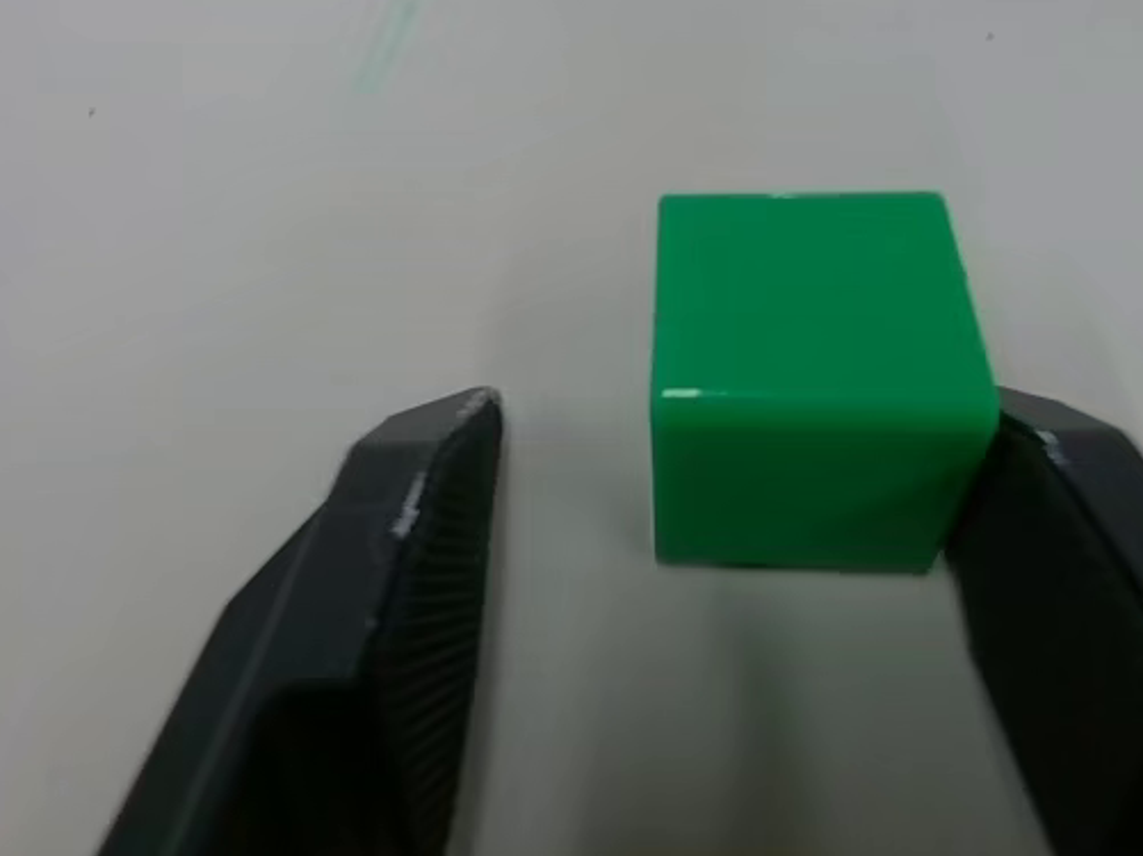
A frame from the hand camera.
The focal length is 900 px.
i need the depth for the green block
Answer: The distance from the camera to the green block is 7.9 cm.
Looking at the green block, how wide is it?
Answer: The green block is approximately 3.0 cm in width.
